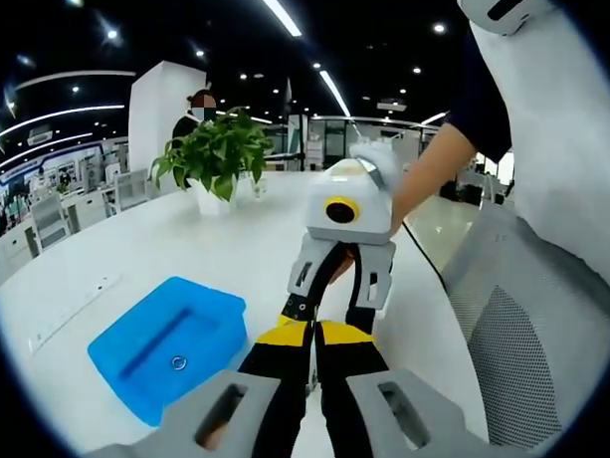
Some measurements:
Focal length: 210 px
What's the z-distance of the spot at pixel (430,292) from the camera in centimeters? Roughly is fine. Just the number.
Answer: 28
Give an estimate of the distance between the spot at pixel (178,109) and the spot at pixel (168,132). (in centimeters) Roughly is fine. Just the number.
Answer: 44
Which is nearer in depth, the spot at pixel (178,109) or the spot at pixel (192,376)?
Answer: spot at pixel (192,376)
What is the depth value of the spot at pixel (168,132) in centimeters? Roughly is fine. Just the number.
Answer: 243
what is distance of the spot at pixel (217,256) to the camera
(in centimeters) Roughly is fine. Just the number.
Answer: 40
